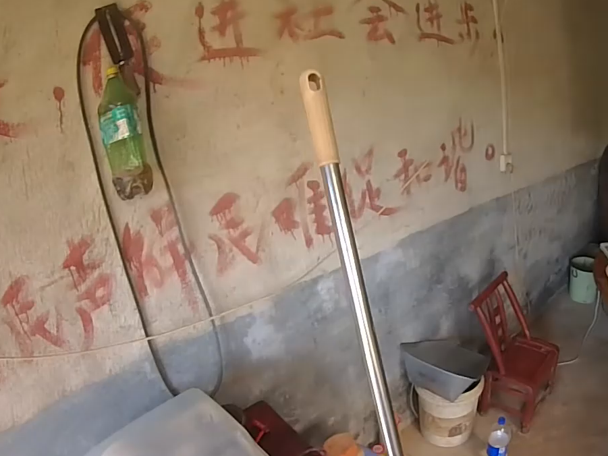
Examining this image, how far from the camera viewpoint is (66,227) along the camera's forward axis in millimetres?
920

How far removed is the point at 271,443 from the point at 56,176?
0.960 m

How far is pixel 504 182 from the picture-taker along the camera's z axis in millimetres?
1921

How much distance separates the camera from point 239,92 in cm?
114.3

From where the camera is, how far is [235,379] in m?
1.254

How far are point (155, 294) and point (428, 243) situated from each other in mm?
1116

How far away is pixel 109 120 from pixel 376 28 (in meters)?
0.932

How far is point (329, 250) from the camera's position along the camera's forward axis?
1.376 meters

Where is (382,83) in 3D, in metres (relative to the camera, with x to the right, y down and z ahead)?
(0.261, -0.530, 1.419)

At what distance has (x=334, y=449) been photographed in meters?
1.170

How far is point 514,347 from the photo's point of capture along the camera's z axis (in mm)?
1761

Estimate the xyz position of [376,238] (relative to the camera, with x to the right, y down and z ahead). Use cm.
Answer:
(26.2, 3.8, 148.5)

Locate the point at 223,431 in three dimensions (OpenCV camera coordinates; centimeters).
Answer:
(-21.3, 47.8, 90.7)

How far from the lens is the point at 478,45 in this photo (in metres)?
1.634

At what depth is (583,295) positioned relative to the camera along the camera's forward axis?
2.462 metres
